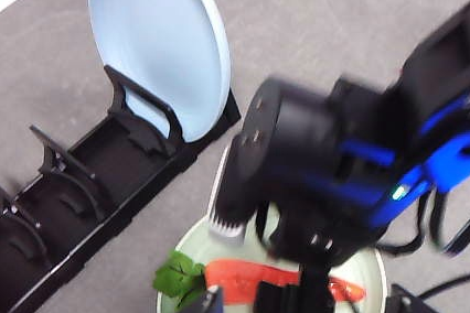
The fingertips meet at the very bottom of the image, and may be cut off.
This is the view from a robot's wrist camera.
In its own frame, the gripper should go toward the blue plate at <162, 34> by 144 millimeters to the left and 52 millimeters up.
Only counting the approach direction, the blue plate at <162, 34> is forward of the fingertip plane by 418 millimeters.
